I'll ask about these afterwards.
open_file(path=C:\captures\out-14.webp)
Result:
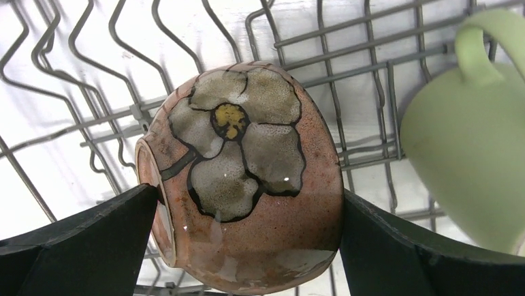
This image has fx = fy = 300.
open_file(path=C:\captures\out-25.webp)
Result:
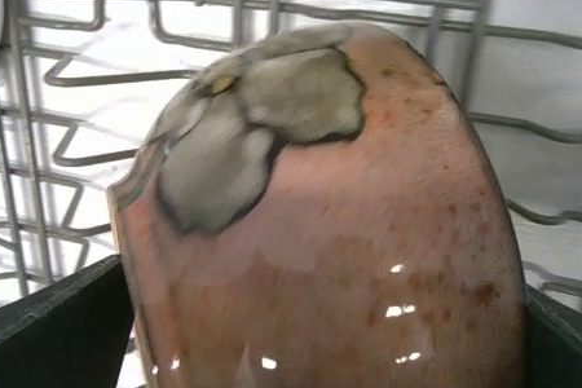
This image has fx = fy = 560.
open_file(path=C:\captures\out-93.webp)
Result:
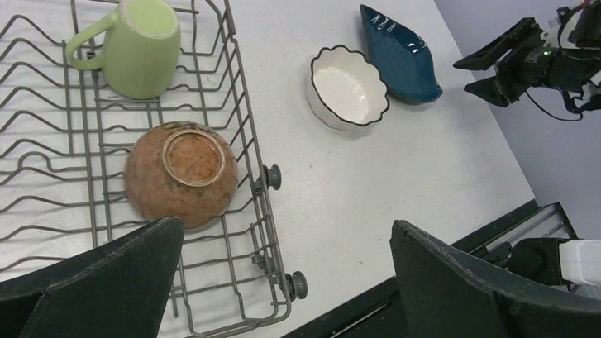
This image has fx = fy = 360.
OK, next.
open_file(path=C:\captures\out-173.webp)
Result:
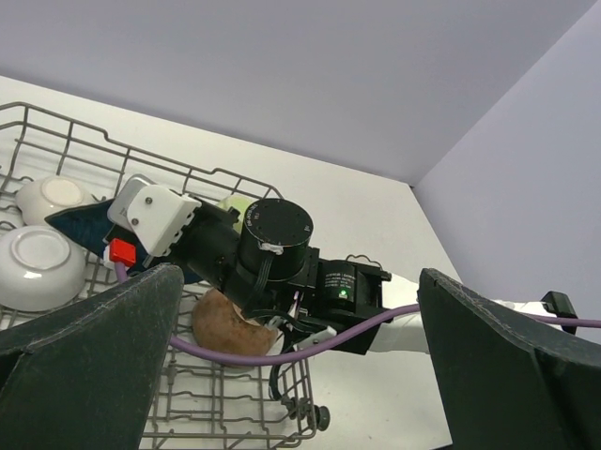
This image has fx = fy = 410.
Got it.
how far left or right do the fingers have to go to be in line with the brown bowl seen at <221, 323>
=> I'd say 11.7cm to the left.
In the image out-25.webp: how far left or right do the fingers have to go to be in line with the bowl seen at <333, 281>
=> 0.8cm to the right.
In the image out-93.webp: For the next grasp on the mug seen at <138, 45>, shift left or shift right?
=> Confirmed: left.
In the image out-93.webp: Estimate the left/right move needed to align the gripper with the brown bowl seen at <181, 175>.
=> Something like 11.5cm to the left.
